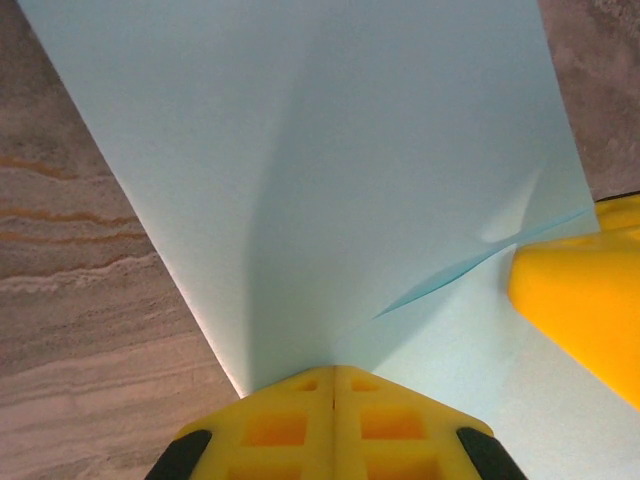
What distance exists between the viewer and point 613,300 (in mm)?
76

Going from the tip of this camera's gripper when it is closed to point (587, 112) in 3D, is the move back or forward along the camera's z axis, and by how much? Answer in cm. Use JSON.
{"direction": "forward", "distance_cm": 2.1}

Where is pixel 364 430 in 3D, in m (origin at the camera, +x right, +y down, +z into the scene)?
(0.007, 0.034, 0.070)

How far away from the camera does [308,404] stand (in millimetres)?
71

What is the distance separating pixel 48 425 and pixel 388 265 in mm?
72

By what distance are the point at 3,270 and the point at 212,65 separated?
47 millimetres

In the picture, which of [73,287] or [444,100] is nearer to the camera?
[73,287]

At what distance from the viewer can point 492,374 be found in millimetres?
109

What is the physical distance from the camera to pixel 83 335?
68 millimetres

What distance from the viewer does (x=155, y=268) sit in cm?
7.1

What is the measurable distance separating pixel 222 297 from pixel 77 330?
0.025 m

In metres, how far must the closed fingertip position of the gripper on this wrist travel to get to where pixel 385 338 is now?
0.018

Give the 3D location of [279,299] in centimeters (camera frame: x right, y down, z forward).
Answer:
(-0.9, 1.2, 8.1)

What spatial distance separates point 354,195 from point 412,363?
4.6 centimetres

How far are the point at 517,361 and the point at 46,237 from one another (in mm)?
117

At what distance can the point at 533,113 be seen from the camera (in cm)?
9.8

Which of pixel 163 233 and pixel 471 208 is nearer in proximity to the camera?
pixel 163 233

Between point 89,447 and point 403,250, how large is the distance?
0.244 ft

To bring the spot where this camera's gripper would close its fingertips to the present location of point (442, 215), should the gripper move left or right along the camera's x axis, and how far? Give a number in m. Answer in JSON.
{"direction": "right", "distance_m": 0.027}

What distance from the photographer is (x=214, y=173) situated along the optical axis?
0.071 metres

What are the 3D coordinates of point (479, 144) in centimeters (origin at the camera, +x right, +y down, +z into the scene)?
(3.7, -2.3, 9.3)

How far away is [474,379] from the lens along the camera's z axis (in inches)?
4.20

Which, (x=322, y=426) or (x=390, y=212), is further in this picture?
(x=390, y=212)

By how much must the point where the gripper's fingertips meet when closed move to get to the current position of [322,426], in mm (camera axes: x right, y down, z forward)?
(-2, -5, -29)

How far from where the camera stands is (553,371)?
11.8 centimetres
